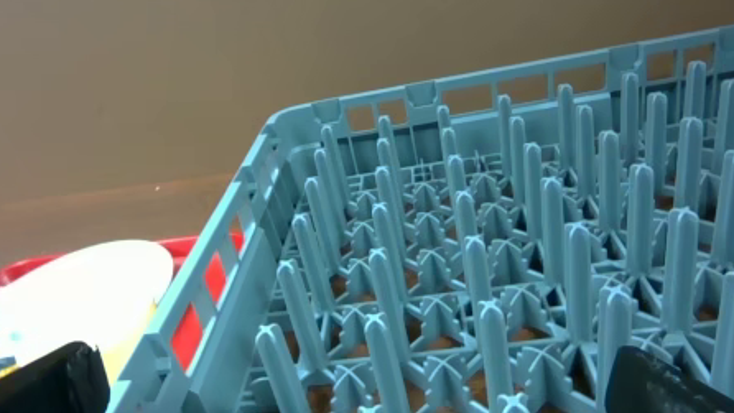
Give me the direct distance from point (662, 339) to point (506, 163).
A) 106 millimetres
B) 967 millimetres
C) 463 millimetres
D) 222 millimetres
D
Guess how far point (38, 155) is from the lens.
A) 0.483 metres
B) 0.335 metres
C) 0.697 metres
C
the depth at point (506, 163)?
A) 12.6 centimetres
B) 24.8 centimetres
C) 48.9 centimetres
C
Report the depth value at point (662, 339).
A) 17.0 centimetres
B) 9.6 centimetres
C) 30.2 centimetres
C
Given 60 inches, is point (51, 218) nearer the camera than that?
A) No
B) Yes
B
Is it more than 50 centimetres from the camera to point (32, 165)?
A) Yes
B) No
A
